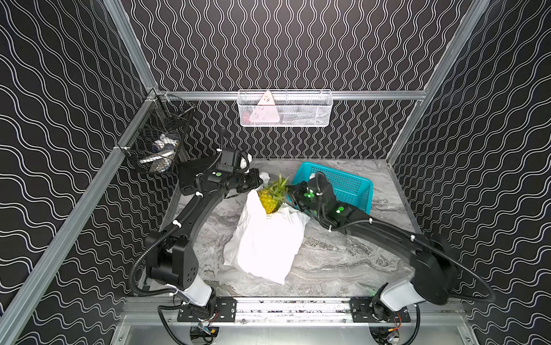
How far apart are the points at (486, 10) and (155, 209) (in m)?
1.437
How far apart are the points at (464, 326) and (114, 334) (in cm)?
118.8
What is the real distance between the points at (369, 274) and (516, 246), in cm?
43.4
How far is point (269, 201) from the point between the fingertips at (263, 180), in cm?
9.2
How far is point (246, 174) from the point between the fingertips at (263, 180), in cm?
12.2
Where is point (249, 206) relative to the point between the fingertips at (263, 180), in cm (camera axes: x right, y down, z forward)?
-4.4, 9.3, -8.1
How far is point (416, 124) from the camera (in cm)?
104.3
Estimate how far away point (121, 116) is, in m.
0.758
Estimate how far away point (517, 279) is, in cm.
58.2
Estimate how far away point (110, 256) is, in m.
0.706
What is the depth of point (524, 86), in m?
0.567
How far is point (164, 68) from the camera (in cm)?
88.5
